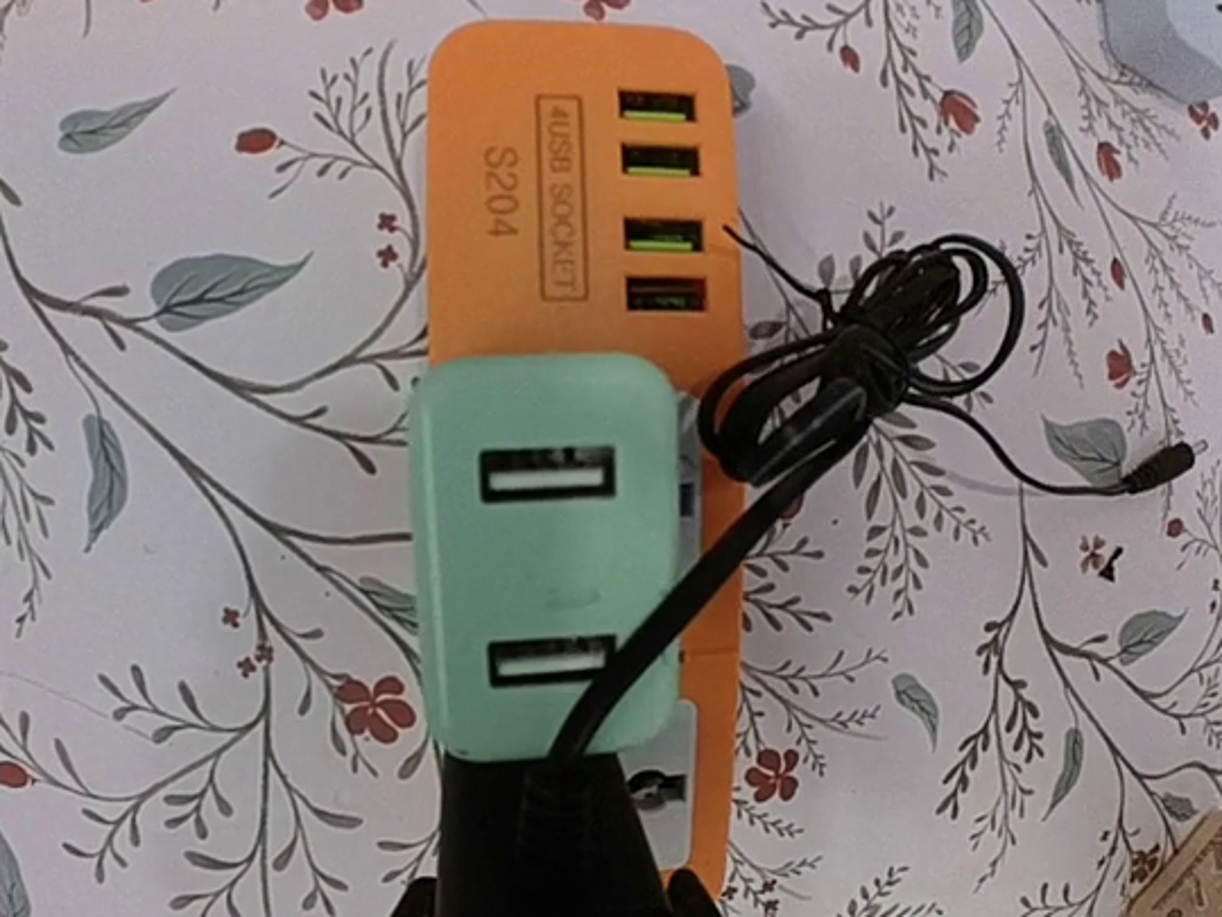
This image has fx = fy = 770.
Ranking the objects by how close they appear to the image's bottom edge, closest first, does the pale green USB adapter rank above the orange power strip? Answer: yes
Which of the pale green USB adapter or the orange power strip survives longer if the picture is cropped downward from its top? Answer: the pale green USB adapter
